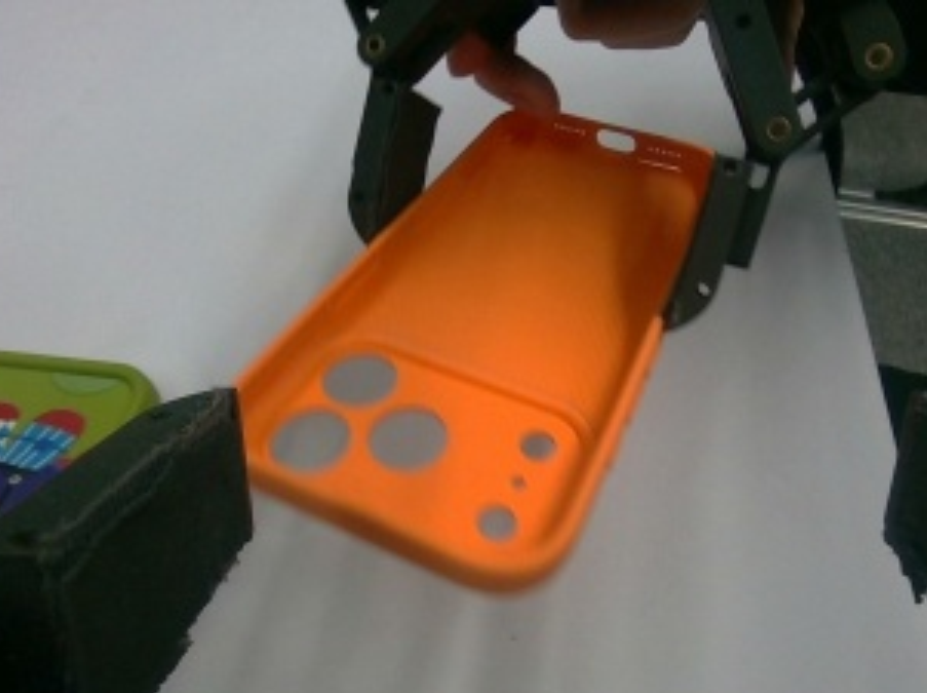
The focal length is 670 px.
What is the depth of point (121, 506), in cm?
6.2
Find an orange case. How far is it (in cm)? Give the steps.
Position in the image: (441, 392)
Endpoints: (356, 262), (639, 390)
Size in pixels = √((639 − 356)² + (390 − 262)²) = 311 px
Physical size ≈ 7.5 cm
Depth = focal length × physical size ÷ size in pixels = 670 × 7.5 ÷ 311 = 16.2 cm
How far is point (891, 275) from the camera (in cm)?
118.1
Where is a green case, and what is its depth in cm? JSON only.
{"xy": [16, 408], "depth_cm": 22.7}
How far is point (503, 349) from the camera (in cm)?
16.3
